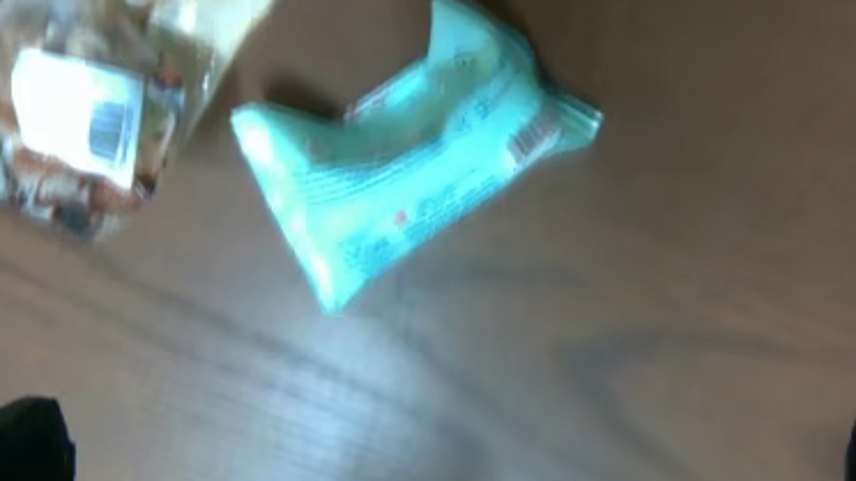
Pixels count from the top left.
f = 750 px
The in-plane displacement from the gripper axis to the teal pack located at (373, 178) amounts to 1.6 cm left and 4.3 cm down.
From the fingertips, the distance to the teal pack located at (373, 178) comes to 17.2 cm.
